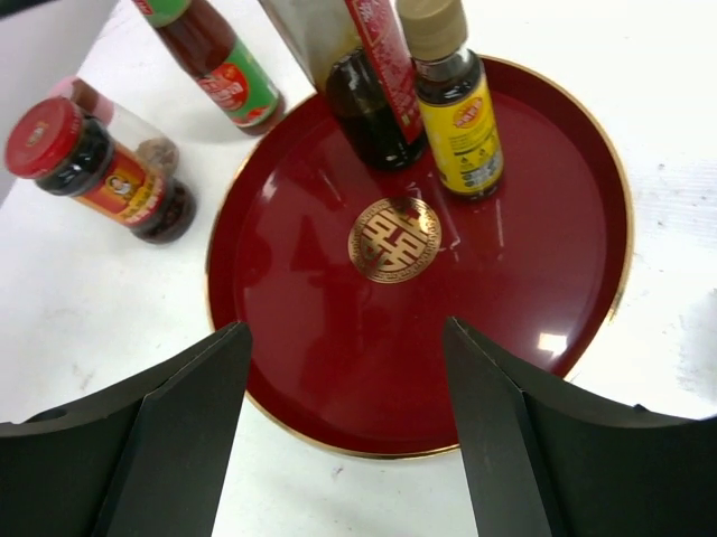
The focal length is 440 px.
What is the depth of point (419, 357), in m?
0.289
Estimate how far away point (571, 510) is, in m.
0.063
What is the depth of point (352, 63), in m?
0.253
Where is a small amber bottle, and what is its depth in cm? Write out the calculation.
Location: (452, 84)
Opposite edges: (419, 103), (487, 88)
Size in pixels = sqrt((487 - 419)^2 + (103 - 88)^2) = 70 px
Actual size: about 3.6 cm
Distance from the camera = focal length * actual size / size in pixels = 440 * 3.6 / 70 = 22.6 cm
